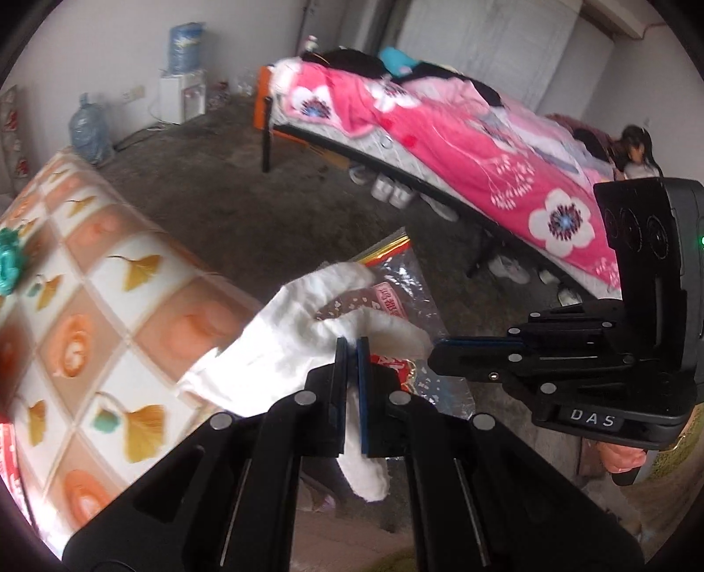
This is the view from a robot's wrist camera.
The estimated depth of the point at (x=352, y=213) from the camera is 109cm.
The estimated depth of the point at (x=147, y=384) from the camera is 14cm.
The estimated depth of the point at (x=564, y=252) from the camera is 73cm.
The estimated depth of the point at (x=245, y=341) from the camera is 12cm.
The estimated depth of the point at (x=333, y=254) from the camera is 92cm.
